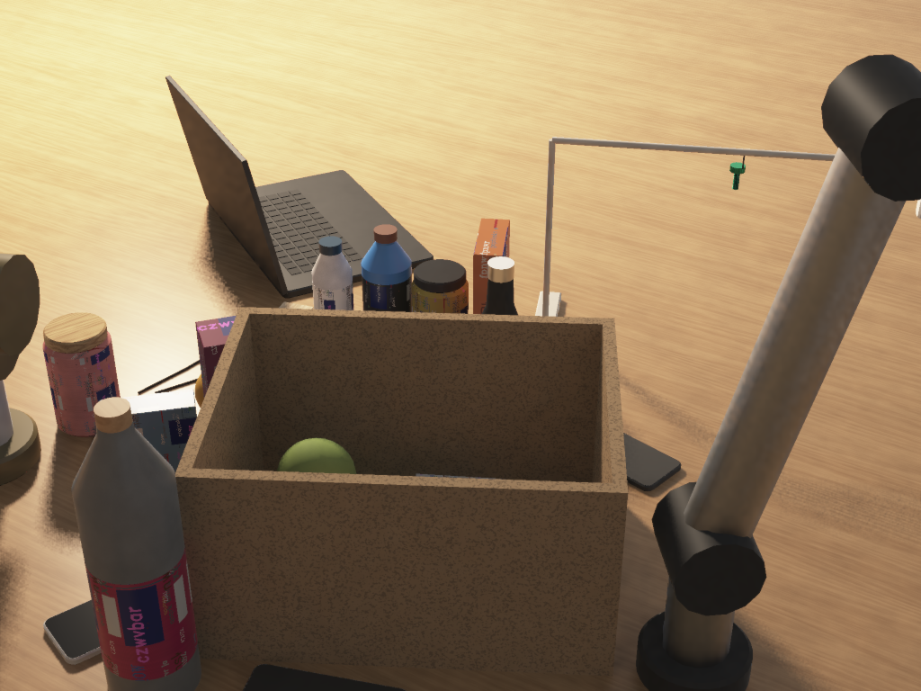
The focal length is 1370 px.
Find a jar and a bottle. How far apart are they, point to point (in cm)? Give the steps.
Jar: pixel (79, 370), depth ≈ 158.5 cm
Bottle: pixel (136, 558), depth ≈ 117.5 cm
Difference across the image ≈ 22.4 cm
Depth difference = 158.5 − 117.5 = 41.0 cm
Distance = √(difference across the image² + depth difference²) = √(22.4² + 41.0²) = 46.7 cm
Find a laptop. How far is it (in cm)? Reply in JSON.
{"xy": [284, 208], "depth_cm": 214.4}
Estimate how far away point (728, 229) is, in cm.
211.0
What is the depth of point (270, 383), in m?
1.501
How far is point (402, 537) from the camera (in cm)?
123.4
